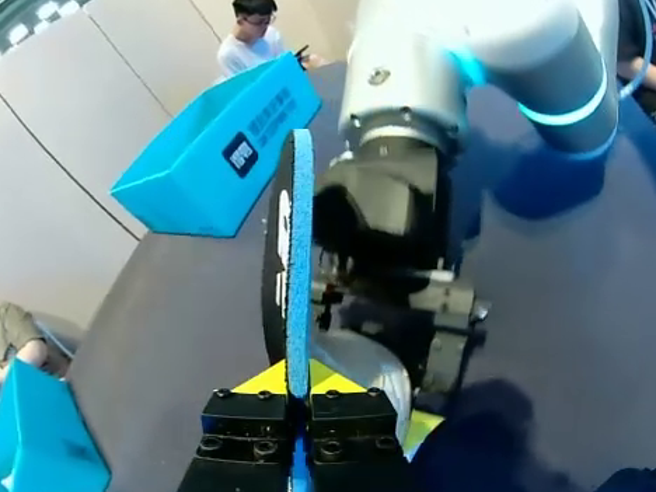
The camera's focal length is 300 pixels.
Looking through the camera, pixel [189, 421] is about 25.7 centimeters away.
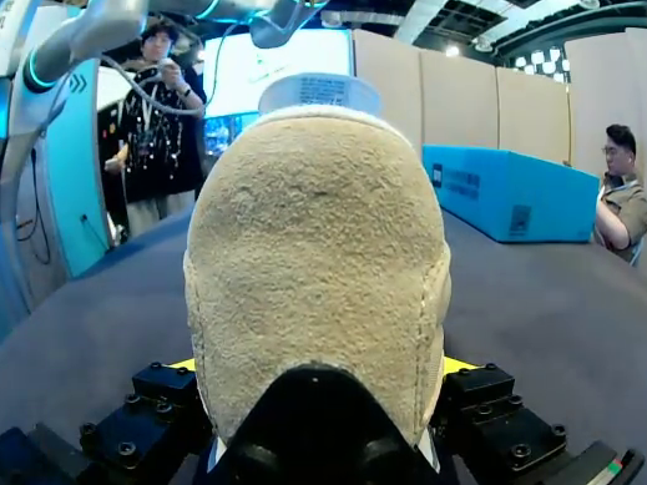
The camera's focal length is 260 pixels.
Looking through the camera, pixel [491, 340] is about 15.4 centimeters away.
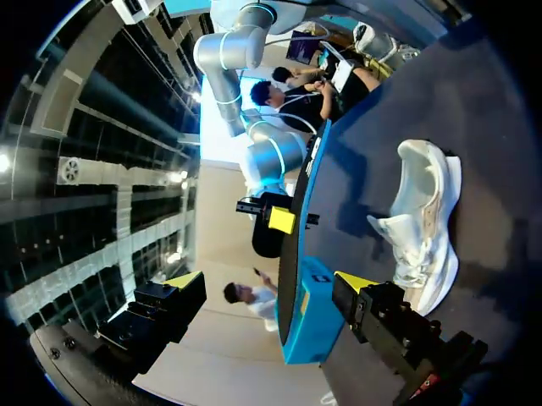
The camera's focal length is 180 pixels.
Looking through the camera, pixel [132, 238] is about 382.4 centimeters away.
